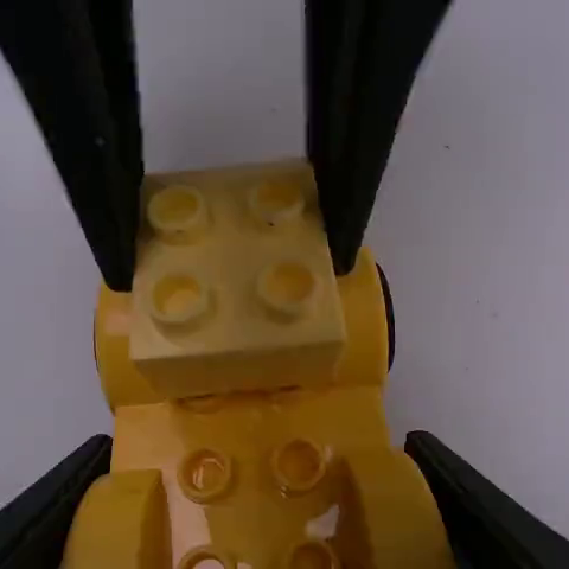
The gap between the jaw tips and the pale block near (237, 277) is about 42mm.
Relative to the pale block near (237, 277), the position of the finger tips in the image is lower.
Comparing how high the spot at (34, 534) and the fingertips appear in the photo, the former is lower.
